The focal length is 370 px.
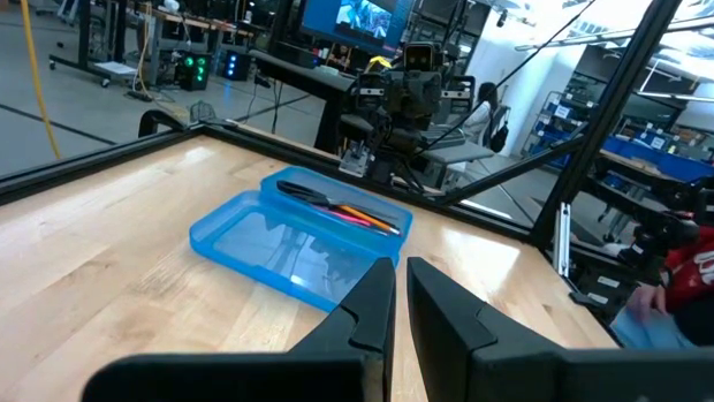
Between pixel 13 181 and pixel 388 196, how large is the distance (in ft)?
1.855

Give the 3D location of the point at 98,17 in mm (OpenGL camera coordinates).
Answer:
(-2684, 1902, -3894)

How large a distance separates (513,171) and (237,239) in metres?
0.535

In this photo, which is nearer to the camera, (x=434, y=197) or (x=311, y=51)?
(x=434, y=197)

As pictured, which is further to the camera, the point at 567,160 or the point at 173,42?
the point at 173,42

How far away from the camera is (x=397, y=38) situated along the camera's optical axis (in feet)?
4.778

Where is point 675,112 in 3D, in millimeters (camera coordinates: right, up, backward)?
(3564, 994, -4098)

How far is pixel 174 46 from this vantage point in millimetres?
4248

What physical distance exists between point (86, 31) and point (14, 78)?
0.881 meters

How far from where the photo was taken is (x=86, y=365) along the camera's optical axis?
247mm

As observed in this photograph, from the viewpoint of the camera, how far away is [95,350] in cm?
25.9

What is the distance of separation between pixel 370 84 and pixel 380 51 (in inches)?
35.71

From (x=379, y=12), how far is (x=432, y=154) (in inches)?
26.65

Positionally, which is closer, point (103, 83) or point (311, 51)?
point (311, 51)

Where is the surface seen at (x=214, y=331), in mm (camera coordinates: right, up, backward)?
(-117, -107, -307)

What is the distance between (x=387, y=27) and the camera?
1.398 metres

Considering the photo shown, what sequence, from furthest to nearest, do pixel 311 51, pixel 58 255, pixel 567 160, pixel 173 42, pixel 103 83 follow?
1. pixel 173 42
2. pixel 103 83
3. pixel 311 51
4. pixel 567 160
5. pixel 58 255

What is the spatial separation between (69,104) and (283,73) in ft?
8.960

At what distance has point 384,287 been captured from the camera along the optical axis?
8.4 centimetres

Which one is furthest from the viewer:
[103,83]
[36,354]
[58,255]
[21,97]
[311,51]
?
[103,83]

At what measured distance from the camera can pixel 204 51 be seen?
15.000ft

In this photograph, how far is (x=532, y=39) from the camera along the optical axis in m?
4.511

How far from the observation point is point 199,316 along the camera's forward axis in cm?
31.7
